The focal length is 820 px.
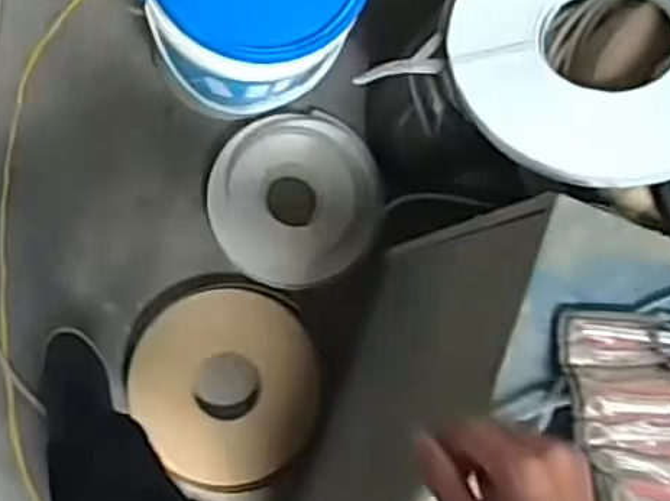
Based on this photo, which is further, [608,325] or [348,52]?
[348,52]

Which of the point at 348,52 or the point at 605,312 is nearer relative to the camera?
the point at 605,312

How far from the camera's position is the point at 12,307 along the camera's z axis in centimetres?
129.9

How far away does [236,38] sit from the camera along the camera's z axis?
107.5cm

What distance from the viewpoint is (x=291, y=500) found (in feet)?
4.268

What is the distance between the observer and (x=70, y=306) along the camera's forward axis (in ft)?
4.316

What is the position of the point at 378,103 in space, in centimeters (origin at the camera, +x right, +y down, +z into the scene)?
(7.1, -24.8, 140.0)

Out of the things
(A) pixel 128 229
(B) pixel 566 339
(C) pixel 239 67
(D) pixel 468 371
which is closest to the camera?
(B) pixel 566 339

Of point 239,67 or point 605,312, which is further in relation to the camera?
point 239,67

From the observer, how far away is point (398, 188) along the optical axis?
134.9 centimetres

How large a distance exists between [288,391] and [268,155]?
39.1cm

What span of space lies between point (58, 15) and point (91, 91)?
0.138 metres

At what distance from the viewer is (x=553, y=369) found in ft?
2.648

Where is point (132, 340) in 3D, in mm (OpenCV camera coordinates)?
(-329, 147, 1313)

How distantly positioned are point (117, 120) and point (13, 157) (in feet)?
0.601

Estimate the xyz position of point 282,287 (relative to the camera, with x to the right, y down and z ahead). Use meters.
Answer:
(-0.086, 0.060, 1.347)

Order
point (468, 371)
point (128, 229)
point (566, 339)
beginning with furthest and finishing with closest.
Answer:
point (128, 229) → point (468, 371) → point (566, 339)

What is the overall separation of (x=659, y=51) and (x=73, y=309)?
928 millimetres

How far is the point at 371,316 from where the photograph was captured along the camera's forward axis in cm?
126.5

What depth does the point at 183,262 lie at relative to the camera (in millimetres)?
1342

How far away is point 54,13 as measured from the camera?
4.357 feet

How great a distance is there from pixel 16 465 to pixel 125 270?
13.90 inches

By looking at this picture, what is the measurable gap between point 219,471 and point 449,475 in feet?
2.774
